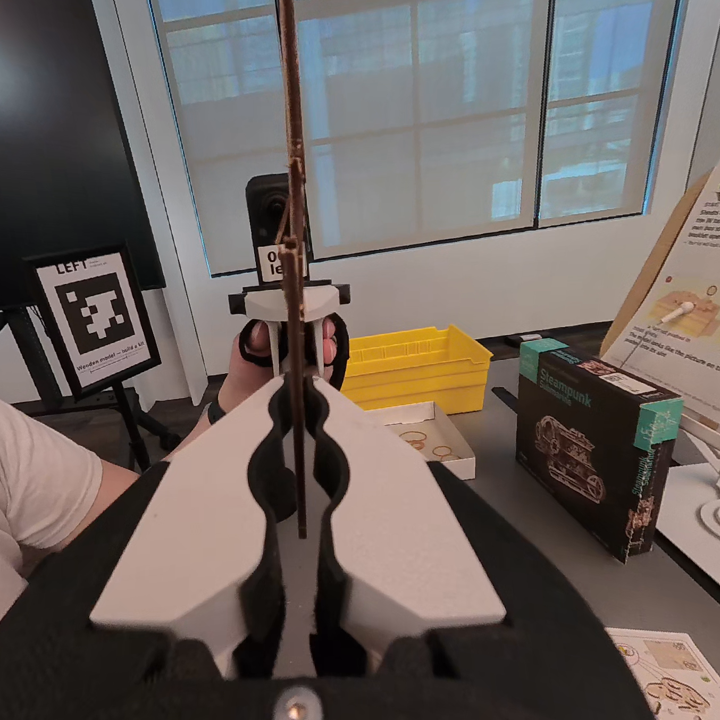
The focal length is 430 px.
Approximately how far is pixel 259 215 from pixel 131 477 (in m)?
0.33

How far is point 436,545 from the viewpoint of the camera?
0.244ft

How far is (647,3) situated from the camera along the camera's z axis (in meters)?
2.99

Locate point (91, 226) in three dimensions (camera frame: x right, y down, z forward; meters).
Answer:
(-0.919, -0.446, 1.420)

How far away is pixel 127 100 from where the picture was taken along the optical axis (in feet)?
8.26

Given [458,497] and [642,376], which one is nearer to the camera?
[458,497]

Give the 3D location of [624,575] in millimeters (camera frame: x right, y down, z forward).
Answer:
(249, 209, 421)

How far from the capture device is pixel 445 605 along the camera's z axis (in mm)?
64

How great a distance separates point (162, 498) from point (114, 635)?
2.8cm

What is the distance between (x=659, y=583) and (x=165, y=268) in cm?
293.1

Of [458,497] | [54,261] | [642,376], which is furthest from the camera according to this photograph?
[54,261]

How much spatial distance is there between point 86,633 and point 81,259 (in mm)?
1043

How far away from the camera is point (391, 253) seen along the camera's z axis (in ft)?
10.19

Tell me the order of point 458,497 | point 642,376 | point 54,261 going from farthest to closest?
point 54,261
point 642,376
point 458,497

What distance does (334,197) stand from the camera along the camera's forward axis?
302.9 cm

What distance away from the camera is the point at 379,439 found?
4.01 inches

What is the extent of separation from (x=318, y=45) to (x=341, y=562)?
3.29 metres

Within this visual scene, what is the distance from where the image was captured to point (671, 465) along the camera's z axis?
0.59 m

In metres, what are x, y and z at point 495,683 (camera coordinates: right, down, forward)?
(0.018, 0.043, 0.054)

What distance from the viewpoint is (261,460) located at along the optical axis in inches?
3.73

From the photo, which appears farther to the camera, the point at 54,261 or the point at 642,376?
the point at 54,261

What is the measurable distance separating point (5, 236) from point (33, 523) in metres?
1.48
